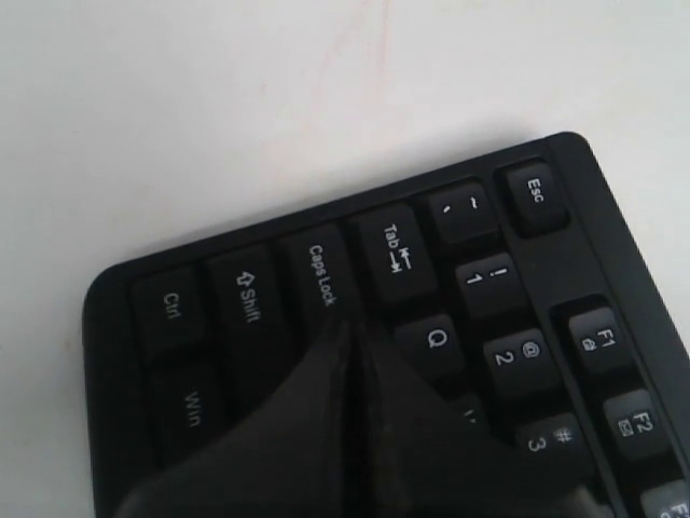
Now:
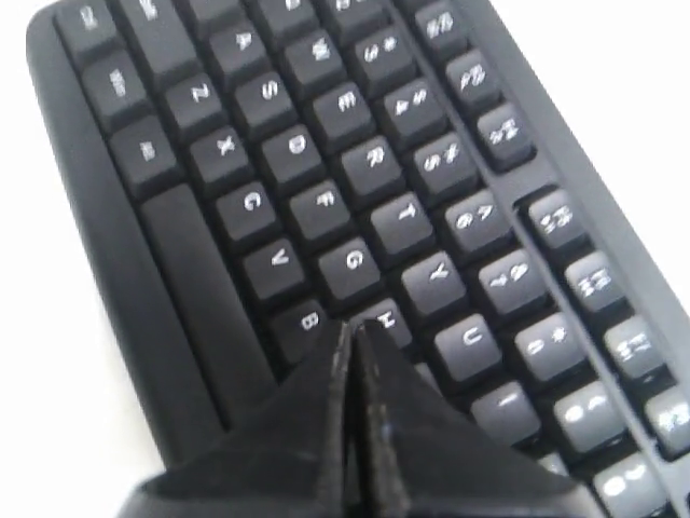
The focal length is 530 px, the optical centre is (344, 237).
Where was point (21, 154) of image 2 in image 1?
[52, 434]
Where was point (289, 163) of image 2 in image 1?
out of view
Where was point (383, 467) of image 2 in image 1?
on the gripper
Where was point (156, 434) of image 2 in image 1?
out of view
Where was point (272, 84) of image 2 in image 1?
hidden
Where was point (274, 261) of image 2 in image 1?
out of view
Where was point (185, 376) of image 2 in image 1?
out of view
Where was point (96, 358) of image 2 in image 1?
out of view
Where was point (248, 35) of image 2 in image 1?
hidden
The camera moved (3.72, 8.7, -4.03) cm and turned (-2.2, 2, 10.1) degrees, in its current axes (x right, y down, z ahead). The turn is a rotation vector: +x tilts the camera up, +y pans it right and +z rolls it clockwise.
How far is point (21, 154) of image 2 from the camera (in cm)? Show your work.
Match in image 1: (52, 434)
Lens distortion: small
With the camera's turn undone = (52, 434) rotated by (2.2, -2, -10.1) degrees = (70, 464)
Shift in y = 464 − 154 = 310 px
Pixels from centre = 464 − 237 = 227 px
Depth = (focal length × move down − pixels from centre × move ahead) ÷ shift = (530 × 8.7 − 227 × (-4.03)) ÷ 310 = (4611 − (-914.81)) ÷ 310 = 5525.81 ÷ 310 = 17.8 cm
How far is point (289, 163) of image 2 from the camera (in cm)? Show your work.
Match in image 1: out of view, so can't triangulate
Depth by eye ≈ 15.5 cm
